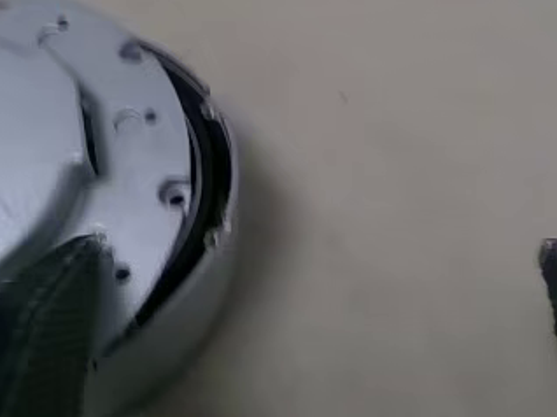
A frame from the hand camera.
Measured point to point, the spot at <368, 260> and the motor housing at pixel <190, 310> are 44 mm apart.
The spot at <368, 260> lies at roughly 148 mm from the camera.
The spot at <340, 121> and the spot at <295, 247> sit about 35 mm from each other.
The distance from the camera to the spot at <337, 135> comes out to 164 mm.
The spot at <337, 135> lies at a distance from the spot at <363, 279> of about 37 mm.
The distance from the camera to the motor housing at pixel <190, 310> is 120 mm.
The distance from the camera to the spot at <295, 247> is 149 mm.
